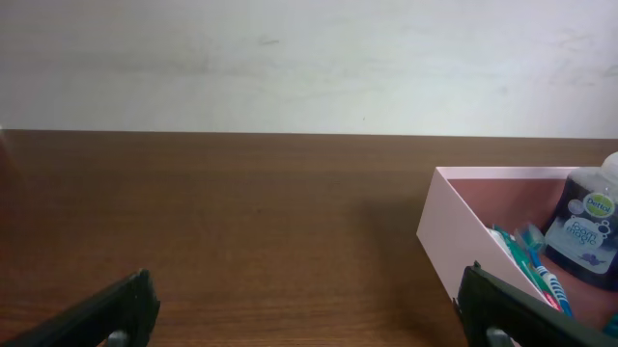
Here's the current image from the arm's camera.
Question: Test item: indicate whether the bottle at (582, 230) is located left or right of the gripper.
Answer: right

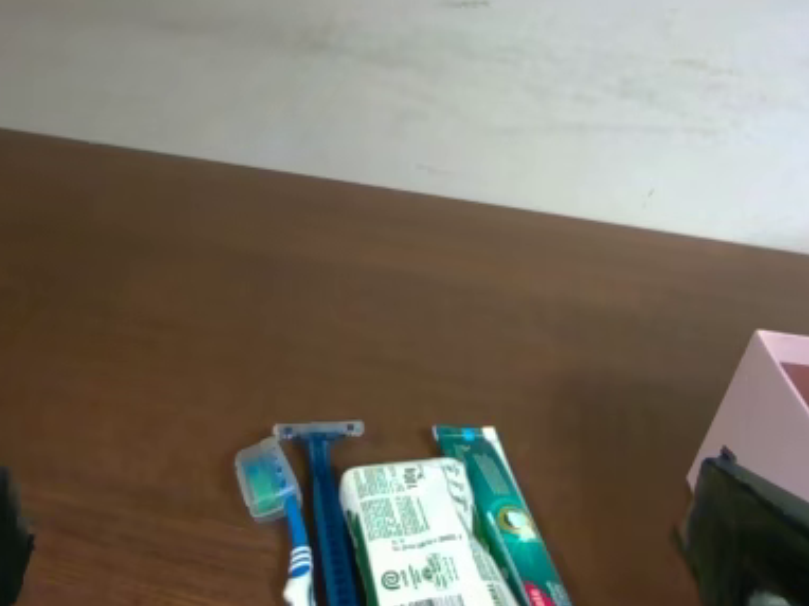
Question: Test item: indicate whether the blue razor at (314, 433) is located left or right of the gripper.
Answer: left

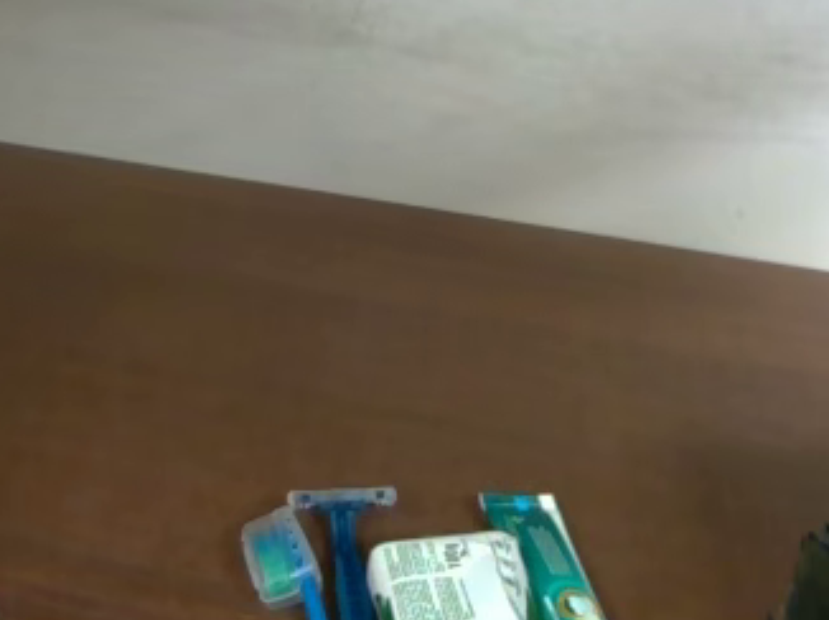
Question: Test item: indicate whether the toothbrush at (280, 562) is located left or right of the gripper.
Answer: left

